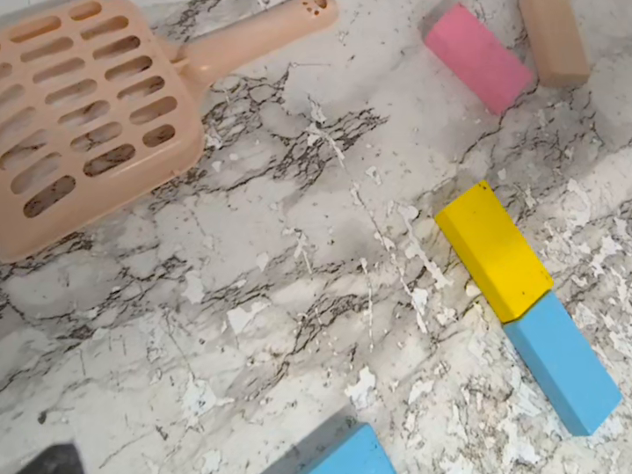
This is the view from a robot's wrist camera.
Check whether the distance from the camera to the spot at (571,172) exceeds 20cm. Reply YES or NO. YES.
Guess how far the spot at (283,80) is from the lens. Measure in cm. 30.3cm.
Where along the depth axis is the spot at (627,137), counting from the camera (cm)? 34.9cm.
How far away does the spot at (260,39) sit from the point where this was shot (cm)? 29.8cm.
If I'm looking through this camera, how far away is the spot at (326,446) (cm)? 26.7cm.
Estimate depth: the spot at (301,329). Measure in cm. 27.6cm.
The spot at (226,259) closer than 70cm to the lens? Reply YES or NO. YES.
